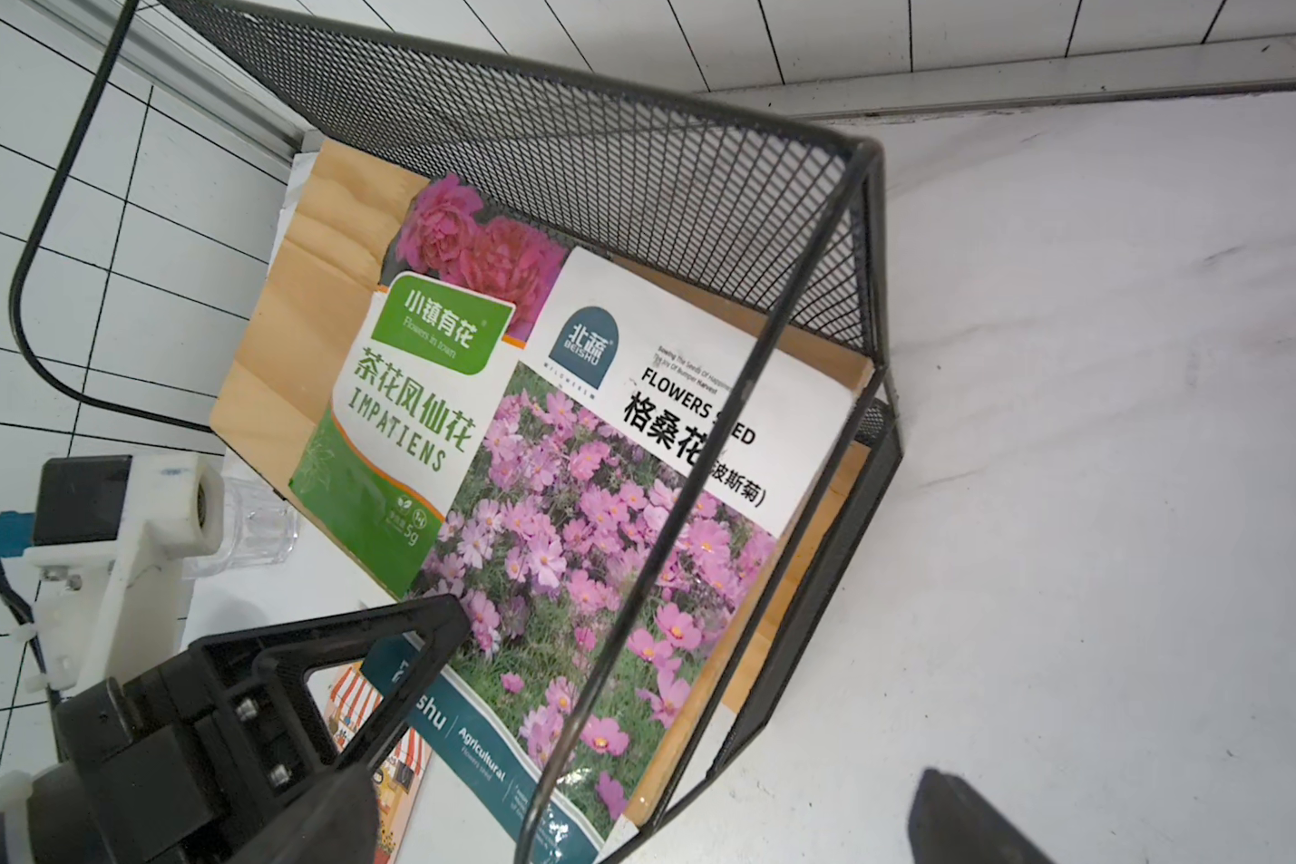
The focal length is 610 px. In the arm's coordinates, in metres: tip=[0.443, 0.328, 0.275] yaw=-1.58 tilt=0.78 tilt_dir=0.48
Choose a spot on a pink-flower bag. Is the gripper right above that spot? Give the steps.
Pink-flower bag: at (595, 521)
Where the gripper would land: (852, 664)
Offset right in the picture ≈ -0.059 m
Offset up in the picture ≈ 0.053 m
Picture right, in the arm's axes = (cos(yaw), sin(yaw)) = (cos(-1.58), sin(-1.58)) = (-0.009, -1.000)
Picture up, in the arm's axes = (-sin(yaw), cos(yaw)) = (1.000, -0.009)
Move = offset right × picture right + offset up × picture up = -0.059 × (-0.009, -1.000) + 0.053 × (1.000, -0.009) = (0.054, 0.059) m
New position = tip + move = (0.443, 0.328) + (0.054, 0.059) = (0.497, 0.387) m
Length of the move = √(0.054² + 0.059²) = 0.080 m
Lined up (within 0.02 m)? 0.080 ≥ 0.02, so no
